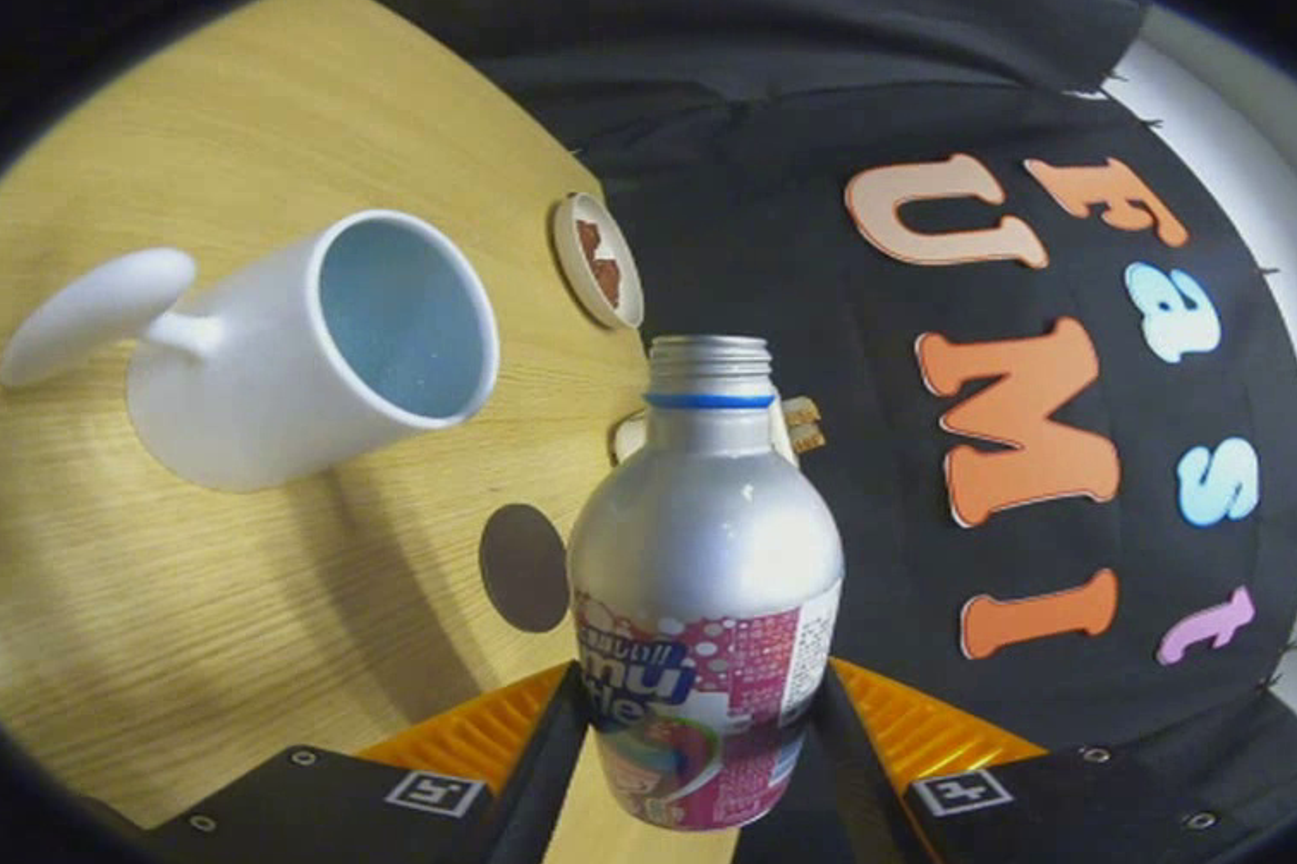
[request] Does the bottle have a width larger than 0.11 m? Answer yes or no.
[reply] No.
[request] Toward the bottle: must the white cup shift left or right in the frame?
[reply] Right.
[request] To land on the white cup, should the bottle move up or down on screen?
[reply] Up.
